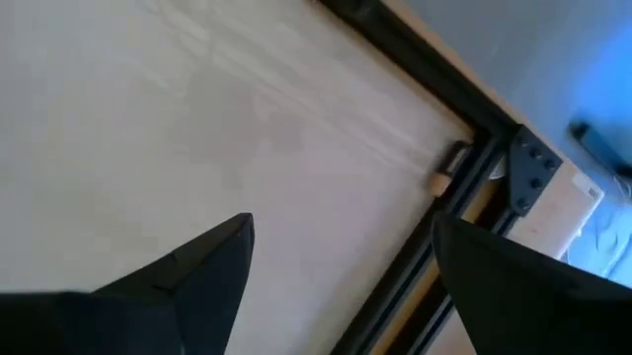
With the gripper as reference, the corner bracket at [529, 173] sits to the right.
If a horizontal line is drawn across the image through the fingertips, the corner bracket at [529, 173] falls above it.
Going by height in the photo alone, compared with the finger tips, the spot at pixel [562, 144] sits higher.
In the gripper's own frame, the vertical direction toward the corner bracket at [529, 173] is down.
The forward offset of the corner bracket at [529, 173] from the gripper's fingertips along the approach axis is 17 cm.
